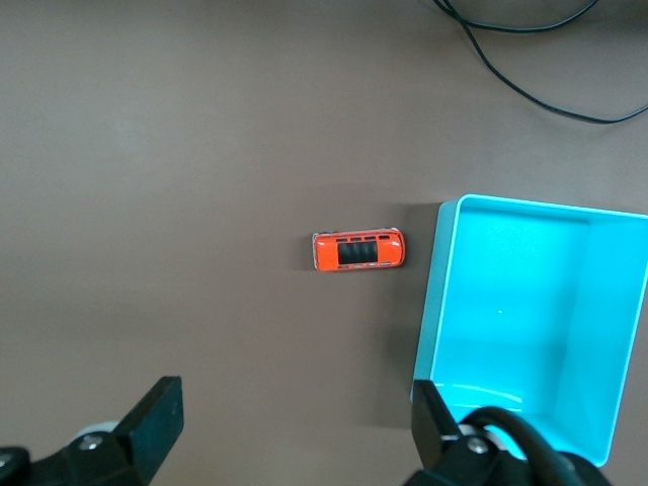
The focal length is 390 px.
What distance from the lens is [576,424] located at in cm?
51.6

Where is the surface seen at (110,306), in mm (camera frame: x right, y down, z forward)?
(-309, 88, 557)

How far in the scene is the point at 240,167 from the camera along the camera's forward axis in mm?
539

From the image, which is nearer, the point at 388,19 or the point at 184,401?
the point at 388,19

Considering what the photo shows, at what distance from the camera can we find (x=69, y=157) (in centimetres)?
53.5

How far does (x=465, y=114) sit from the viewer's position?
53.5cm

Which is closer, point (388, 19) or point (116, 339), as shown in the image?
point (388, 19)

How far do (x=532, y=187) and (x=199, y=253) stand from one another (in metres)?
0.475

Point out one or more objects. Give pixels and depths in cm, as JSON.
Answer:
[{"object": "bus", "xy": [358, 251], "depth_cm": 49.9}, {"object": "blue box", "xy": [527, 304], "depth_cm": 55.8}]

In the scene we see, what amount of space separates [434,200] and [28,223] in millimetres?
569

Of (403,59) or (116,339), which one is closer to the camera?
(403,59)

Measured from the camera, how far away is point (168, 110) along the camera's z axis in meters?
0.530

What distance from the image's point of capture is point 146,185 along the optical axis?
540 mm

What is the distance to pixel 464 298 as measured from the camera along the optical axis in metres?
0.558

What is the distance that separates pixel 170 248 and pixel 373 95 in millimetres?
351

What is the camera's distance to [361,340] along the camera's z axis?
1.859ft

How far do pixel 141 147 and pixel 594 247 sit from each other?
63.3cm

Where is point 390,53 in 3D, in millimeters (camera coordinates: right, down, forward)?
(86, -258, 526)
